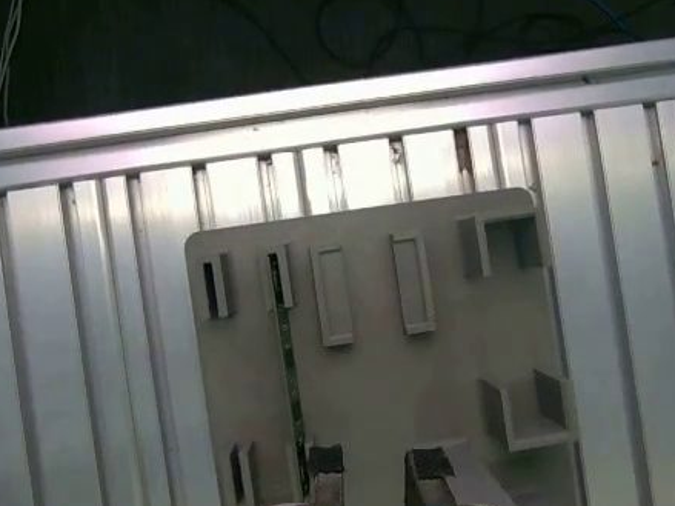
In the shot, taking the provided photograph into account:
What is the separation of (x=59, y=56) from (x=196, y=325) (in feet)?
3.468

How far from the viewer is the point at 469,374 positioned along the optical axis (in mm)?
357

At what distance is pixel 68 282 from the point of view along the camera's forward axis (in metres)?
0.360

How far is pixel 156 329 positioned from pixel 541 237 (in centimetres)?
22.7

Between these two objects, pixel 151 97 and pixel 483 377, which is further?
pixel 151 97

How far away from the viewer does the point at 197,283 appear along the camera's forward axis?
33.6cm

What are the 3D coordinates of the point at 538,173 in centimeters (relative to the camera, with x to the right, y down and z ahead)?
(12.2, -4.9, 36.7)

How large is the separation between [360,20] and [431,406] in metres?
1.014

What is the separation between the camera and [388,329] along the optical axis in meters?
0.356

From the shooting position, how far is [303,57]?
1.202 meters

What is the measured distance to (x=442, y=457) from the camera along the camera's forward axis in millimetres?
151

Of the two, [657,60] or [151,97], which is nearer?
[657,60]

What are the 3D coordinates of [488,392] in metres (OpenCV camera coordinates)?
(0.085, 0.079, 0.346)

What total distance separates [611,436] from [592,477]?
0.027 m

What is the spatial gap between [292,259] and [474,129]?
134 mm

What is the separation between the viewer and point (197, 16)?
1199 millimetres

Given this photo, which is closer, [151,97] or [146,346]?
[146,346]

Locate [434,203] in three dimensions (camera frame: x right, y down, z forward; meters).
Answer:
(0.057, -0.029, 0.358)

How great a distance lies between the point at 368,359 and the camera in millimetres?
356

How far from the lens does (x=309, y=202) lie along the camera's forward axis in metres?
0.364

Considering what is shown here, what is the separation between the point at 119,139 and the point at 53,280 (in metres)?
0.093
